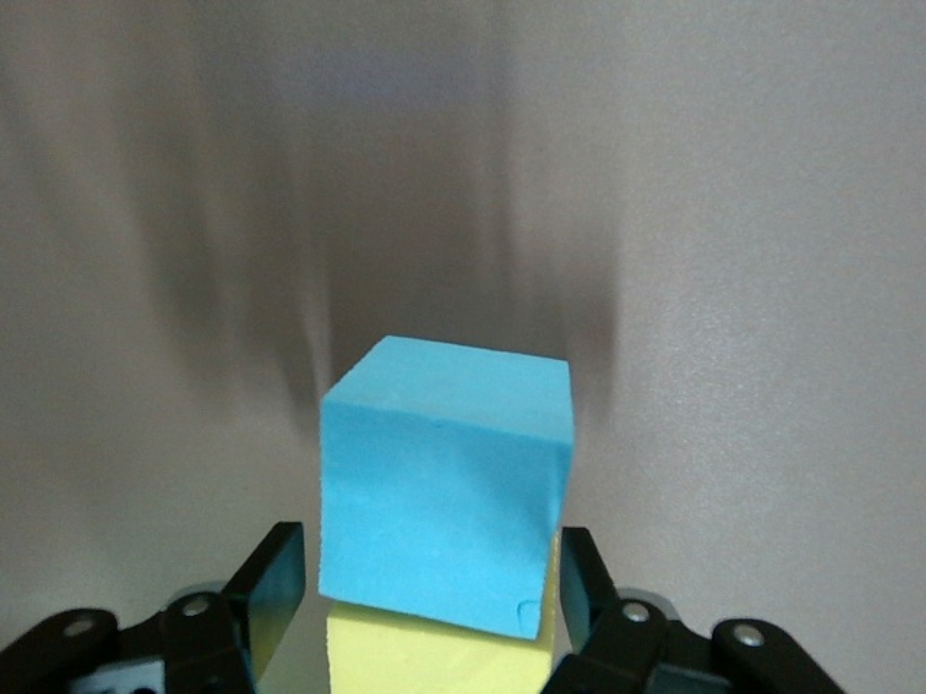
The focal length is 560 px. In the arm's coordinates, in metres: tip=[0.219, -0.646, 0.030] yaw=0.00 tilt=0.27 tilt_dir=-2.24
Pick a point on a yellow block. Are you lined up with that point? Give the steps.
Yellow block: at (384, 651)
Going straight down, the gripper lands at: (432, 565)
Offset right in the picture: about -0.008 m
Offset up in the picture: about -0.010 m
Picture right, in the arm's axes = (cos(yaw), sin(yaw)) = (cos(0.00), sin(0.00)) = (1.000, 0.000)
Picture up, in the arm's axes = (-sin(yaw), cos(yaw)) = (0.000, 1.000)
Move = offset right * picture right + offset up * picture up = -0.008 * (1.000, 0.000) + (-0.010) * (0.000, 1.000) = (-0.008, -0.010) m
Target = tip + move = (0.219, -0.646) + (-0.008, -0.010) = (0.211, -0.656) m
Length of the move = sqrt((-0.008)^2 + (-0.010)^2) = 0.013 m
Lined up (within 0.02 m)? 0.013 < 0.02, so yes
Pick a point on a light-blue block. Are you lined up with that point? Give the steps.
Light-blue block: at (449, 437)
Going straight down, the gripper lands at: (432, 565)
Offset right in the picture: about 0.011 m
Offset up in the picture: about 0.052 m
Picture right, in the arm's axes = (cos(yaw), sin(yaw)) = (cos(0.00), sin(0.00)) = (1.000, 0.000)
Picture up, in the arm's axes = (-sin(yaw), cos(yaw)) = (0.000, 1.000)
Move = offset right * picture right + offset up * picture up = 0.011 * (1.000, 0.000) + 0.052 * (0.000, 1.000) = (0.011, 0.052) m
Target = tip + move = (0.219, -0.646) + (0.011, 0.052) = (0.230, -0.594) m
Length of the move = sqrt(0.011^2 + 0.052^2) = 0.053 m
Lined up (within 0.02 m)? 0.053 >= 0.02, so no
